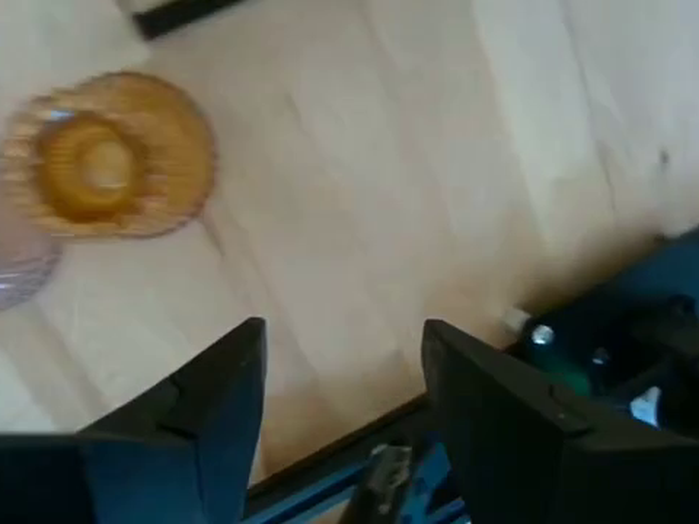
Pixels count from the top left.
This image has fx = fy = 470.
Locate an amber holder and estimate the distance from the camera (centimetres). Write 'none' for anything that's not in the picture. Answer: (109, 153), 11.1 cm
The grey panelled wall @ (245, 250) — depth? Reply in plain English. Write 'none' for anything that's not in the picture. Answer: none
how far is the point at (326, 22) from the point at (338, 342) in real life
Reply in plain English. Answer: From the point at (338, 342) to the point at (326, 22) it is 15.0 cm.
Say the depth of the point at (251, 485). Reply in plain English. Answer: The camera's distance to the point at (251, 485) comes out to 24.4 cm.
